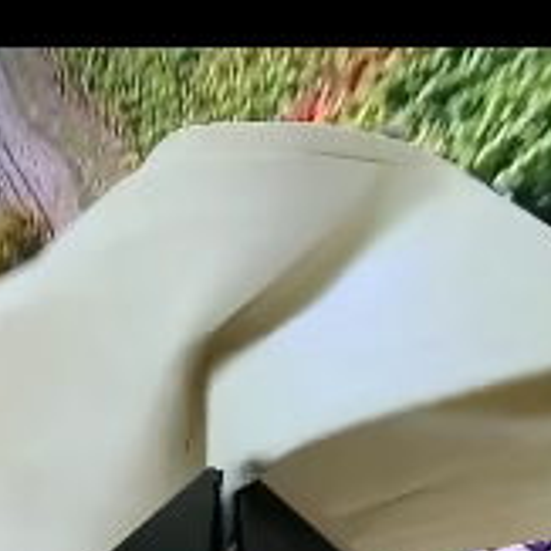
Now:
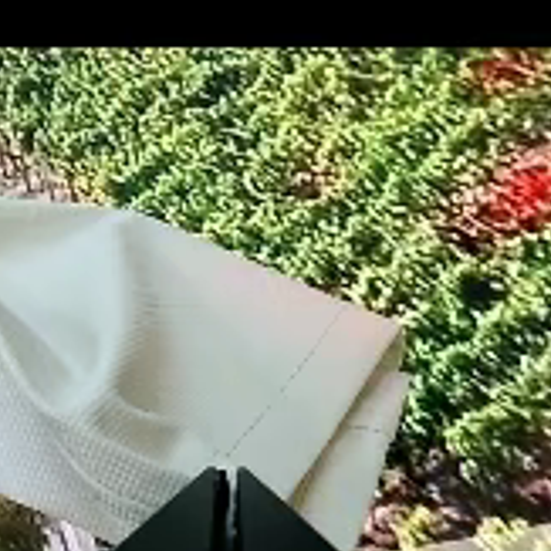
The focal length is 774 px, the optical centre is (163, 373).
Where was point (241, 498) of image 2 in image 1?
on the gripper
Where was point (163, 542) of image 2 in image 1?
on the gripper
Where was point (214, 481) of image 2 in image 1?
on the gripper
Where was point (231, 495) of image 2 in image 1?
on the gripper
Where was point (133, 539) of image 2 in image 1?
on the gripper
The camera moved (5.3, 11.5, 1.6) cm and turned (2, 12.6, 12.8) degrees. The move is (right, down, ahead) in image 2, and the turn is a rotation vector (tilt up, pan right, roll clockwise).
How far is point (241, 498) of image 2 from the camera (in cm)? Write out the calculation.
Same point in image 1: it moves with the camera, so can't triangulate
Estimated depth ~ 14.7 cm
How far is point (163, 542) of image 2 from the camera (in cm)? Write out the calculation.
Same point in image 1: it moves with the camera, so can't triangulate
Estimated depth ~ 12.6 cm
